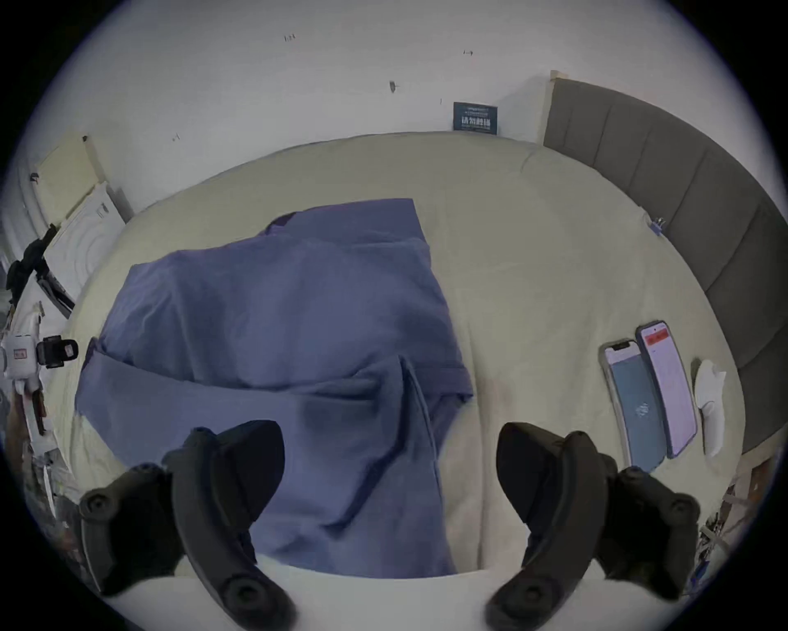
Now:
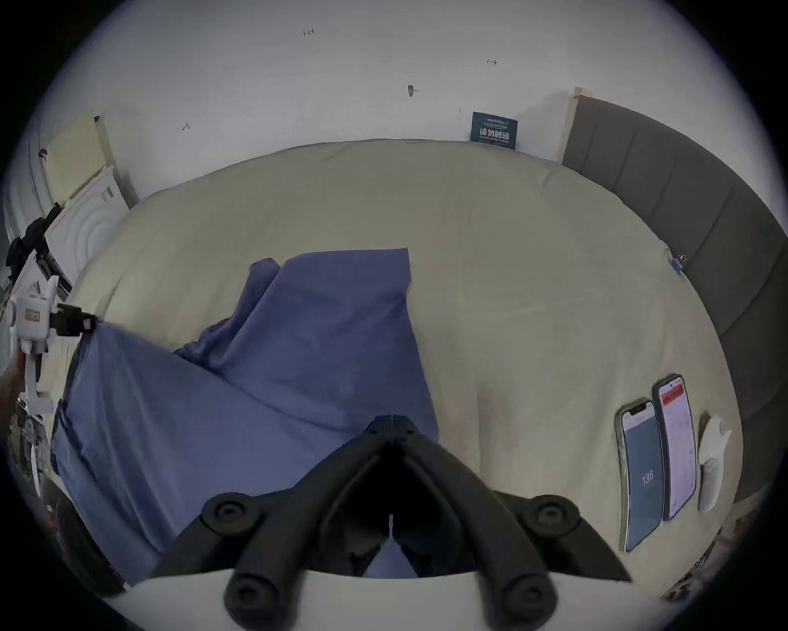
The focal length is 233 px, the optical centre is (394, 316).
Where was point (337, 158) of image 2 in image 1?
[328, 156]
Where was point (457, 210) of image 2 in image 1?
[442, 193]
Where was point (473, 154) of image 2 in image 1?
[457, 142]
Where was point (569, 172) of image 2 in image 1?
[549, 152]
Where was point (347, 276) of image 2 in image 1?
[350, 252]
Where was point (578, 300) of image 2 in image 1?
[554, 260]
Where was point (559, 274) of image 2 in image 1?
[536, 239]
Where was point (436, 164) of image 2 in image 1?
[420, 154]
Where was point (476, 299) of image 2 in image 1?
[462, 263]
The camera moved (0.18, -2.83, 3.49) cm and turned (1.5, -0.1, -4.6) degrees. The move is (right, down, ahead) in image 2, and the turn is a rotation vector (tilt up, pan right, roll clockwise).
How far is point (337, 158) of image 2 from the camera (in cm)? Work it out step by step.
In image 1: (328, 156)
Lens distortion: too large to triangulate
Estimated depth: about 48.2 cm
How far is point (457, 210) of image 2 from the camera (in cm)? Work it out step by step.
In image 1: (442, 193)
Lens distortion: too large to triangulate
Estimated depth: about 29.3 cm
